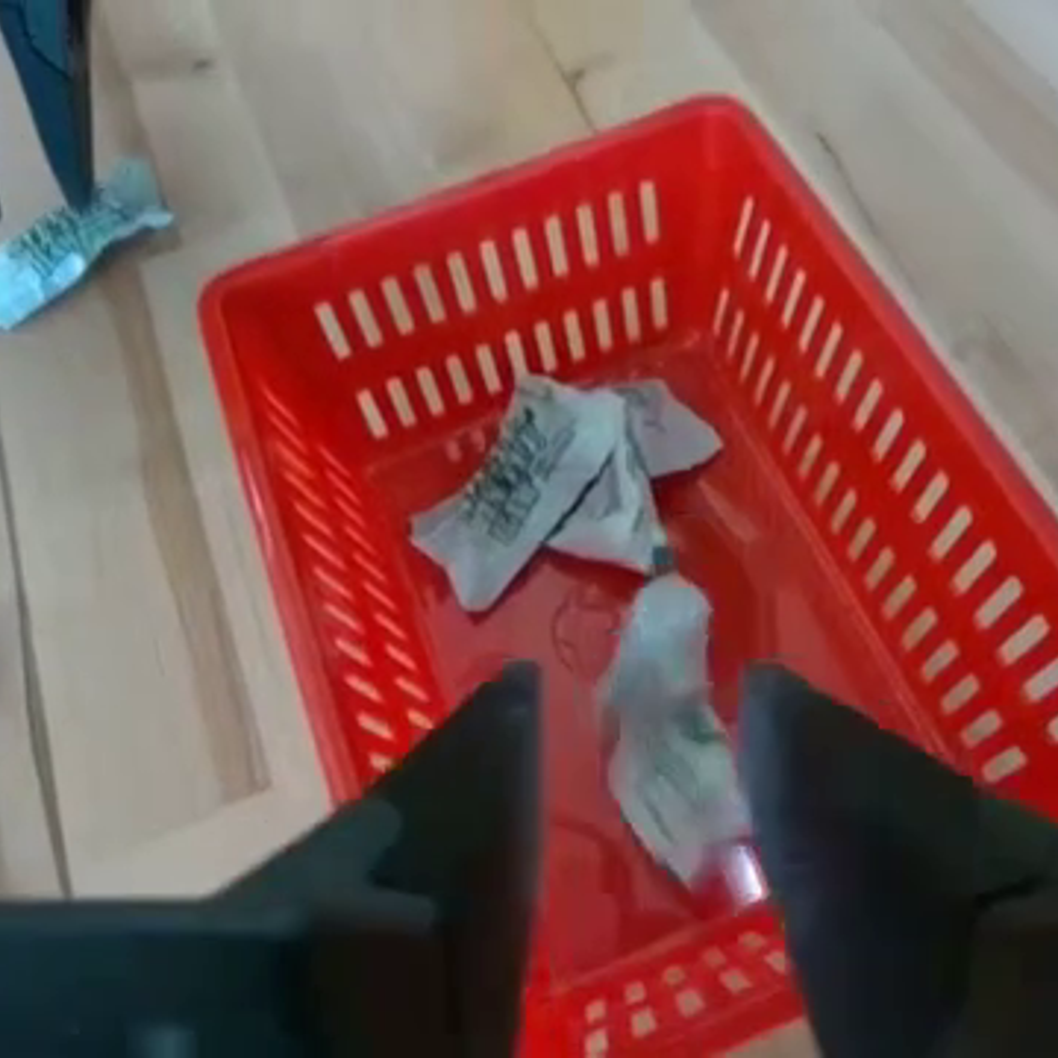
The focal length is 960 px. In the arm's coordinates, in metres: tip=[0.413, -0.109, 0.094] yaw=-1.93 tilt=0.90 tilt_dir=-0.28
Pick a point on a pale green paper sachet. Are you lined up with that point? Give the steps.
Pale green paper sachet: pixel (662, 715)
Spot straight below the gripper: (658, 859)
Offset right in the image ≈ 0.003 m
Offset up in the image ≈ 0.026 m
Image right, in the arm's axes = (cos(yaw), sin(yaw)) = (cos(-1.93), sin(-1.93)) = (-0.352, -0.936)
Image up, in the arm's axes = (-sin(yaw), cos(yaw)) = (0.936, -0.352)
Move = offset right × image right + offset up × image up = 0.003 × (-0.352, -0.936) + 0.026 × (0.936, -0.352) = (0.023, -0.012) m
Target = tip + move = (0.413, -0.109) + (0.023, -0.012) = (0.436, -0.121) m
Length of the move = √(0.023² + (-0.012)²) = 0.026 m
Lined up (within 0.02 m)? 0.026 ≥ 0.02, so no
